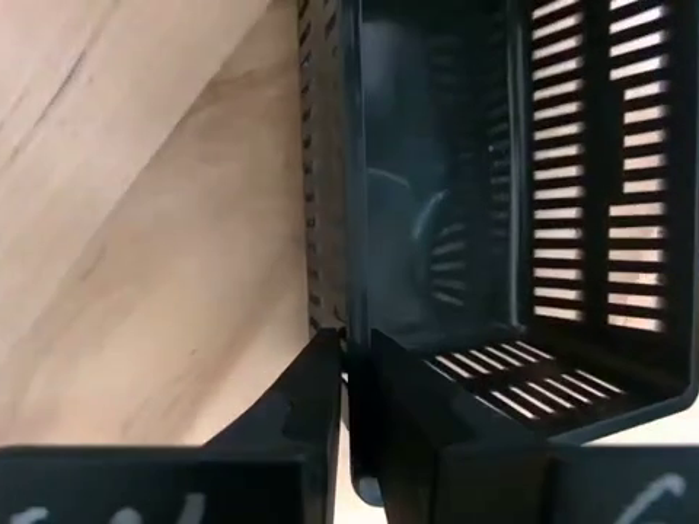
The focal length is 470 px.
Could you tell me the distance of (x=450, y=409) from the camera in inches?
2.70

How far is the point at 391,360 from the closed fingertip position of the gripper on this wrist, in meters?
0.022

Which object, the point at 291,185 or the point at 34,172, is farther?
the point at 291,185

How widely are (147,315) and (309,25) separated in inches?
3.43

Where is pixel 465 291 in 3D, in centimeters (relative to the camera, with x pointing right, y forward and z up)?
(4.0, 16.7, -1.0)

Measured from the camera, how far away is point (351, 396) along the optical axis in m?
0.097

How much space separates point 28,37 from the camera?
0.336 ft

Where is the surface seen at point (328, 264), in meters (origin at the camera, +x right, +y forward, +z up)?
(-0.005, 0.114, -0.001)

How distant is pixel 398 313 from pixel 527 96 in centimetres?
9.0

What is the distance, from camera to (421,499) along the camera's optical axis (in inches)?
2.84

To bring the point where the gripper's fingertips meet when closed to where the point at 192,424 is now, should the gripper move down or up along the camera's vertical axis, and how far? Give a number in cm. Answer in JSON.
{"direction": "down", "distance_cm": 2.5}

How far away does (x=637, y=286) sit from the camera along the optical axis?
148 millimetres

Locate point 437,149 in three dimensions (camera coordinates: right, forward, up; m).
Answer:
(0.029, 0.159, 0.037)

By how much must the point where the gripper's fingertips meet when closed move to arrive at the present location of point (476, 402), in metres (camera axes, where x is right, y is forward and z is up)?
(0.017, -0.037, -0.001)

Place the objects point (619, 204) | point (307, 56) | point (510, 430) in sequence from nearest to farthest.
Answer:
point (510, 430), point (307, 56), point (619, 204)

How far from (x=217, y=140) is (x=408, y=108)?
6.3 cm

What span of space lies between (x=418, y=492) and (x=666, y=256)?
111 millimetres

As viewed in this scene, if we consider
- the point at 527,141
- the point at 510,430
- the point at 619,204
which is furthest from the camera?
the point at 527,141

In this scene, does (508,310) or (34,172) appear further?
(508,310)

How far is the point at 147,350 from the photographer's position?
12.0 centimetres

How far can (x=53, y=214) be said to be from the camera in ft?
0.352

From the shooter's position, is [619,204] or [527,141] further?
[527,141]

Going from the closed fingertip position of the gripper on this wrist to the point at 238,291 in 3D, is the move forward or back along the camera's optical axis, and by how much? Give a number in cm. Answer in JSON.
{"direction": "forward", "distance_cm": 2.2}

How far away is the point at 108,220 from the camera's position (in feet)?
0.372

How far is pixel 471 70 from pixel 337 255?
9.5cm

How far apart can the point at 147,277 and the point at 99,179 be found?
0.027 meters

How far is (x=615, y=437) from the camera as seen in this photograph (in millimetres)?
216
